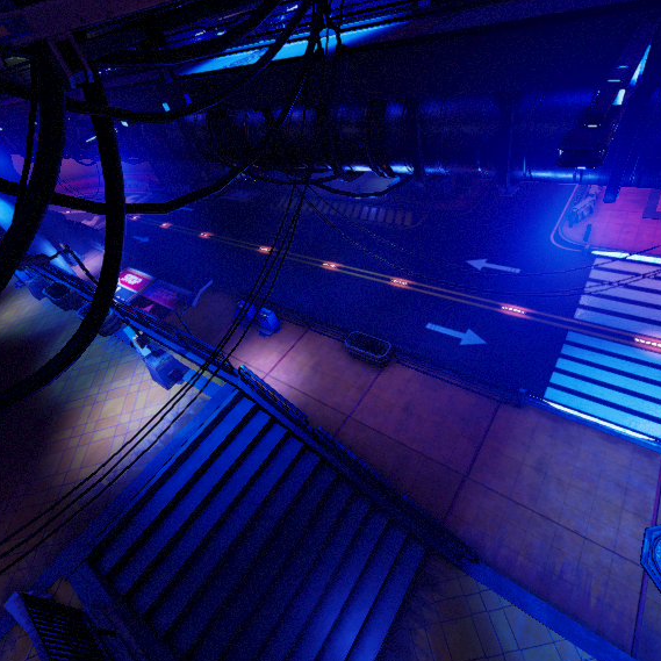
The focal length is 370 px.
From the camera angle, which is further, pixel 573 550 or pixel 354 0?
pixel 354 0

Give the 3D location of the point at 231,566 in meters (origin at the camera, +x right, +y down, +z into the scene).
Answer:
(-2.81, 6.64, 10.75)

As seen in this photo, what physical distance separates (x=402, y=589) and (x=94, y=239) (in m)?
35.9

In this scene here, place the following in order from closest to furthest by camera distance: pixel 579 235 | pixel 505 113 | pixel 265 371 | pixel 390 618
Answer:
pixel 505 113 < pixel 390 618 < pixel 265 371 < pixel 579 235

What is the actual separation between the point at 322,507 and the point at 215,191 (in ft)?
33.9

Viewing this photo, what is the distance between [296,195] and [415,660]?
31.6 meters

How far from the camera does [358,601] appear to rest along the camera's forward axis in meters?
11.1

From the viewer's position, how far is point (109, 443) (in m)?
12.4

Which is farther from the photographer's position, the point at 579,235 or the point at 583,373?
the point at 579,235

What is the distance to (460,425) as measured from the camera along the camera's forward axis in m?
14.8

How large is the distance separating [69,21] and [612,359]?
62.2ft

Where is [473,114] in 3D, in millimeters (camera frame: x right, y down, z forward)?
(2309, -3511, 5933)

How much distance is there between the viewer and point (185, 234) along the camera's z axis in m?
32.8

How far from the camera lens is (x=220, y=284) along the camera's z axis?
2588 cm

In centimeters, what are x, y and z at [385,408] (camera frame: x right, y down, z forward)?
(230, 327, 1602)

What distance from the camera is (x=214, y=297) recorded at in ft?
80.4

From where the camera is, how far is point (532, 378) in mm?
15734

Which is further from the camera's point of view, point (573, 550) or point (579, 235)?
point (579, 235)

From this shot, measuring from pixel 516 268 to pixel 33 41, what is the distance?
21.8 m

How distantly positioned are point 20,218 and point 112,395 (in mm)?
12368

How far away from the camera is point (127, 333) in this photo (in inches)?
587

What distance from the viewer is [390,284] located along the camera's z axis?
21852 millimetres

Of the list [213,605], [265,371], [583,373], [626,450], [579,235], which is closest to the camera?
[213,605]
